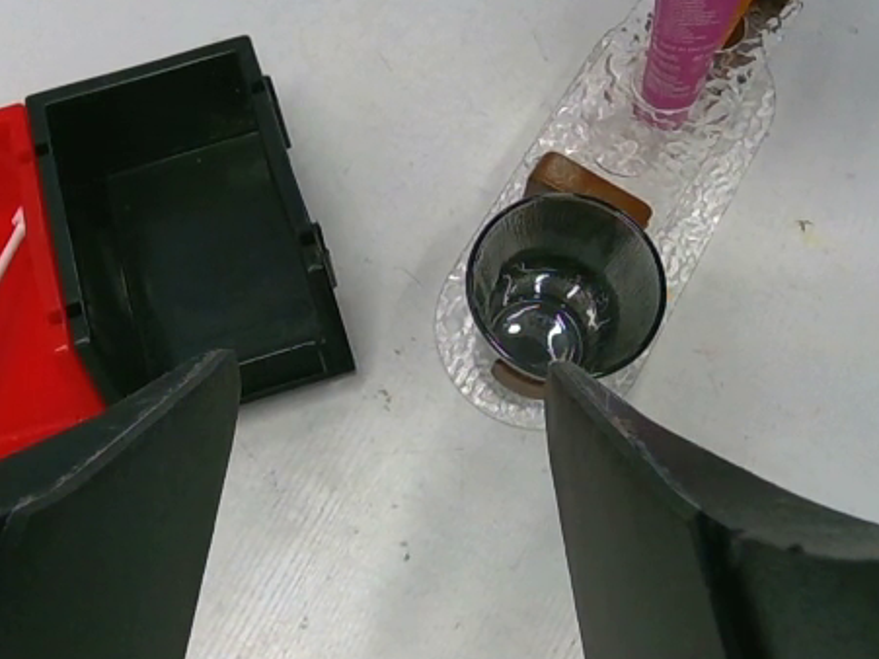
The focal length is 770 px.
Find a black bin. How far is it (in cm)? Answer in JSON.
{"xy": [190, 250], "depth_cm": 44.4}
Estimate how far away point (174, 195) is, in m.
0.46
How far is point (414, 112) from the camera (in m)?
0.47
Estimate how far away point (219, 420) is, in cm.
13.9
